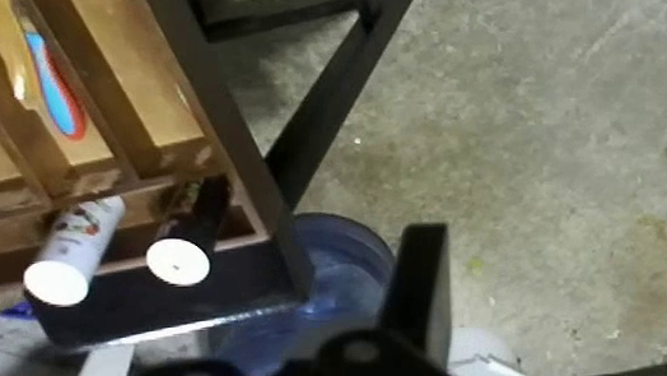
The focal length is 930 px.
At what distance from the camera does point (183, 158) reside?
73.5 centimetres

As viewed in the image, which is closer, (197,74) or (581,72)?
(197,74)

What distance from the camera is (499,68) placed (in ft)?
4.748

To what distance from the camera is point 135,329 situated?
872mm

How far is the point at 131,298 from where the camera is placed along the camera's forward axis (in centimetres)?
85.2

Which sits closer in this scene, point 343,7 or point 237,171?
point 237,171

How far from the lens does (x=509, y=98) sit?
1.474 m

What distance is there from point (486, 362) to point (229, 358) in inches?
20.96

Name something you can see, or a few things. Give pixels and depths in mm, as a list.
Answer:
- brown wooden tray [106, 9]: 685 mm

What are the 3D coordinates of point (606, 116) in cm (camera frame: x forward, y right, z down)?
(146.8, 44.1, -11.5)

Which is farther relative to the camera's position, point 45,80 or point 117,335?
point 117,335

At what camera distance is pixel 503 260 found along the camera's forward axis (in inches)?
65.62

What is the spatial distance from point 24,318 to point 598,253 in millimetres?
1042

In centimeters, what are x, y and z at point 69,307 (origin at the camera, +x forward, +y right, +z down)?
(86.6, -21.8, 10.0)

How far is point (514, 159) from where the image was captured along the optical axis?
5.045ft

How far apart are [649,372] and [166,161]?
133.5cm

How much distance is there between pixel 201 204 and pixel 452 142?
2.826 feet

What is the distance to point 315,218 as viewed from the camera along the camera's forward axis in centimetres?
163.1
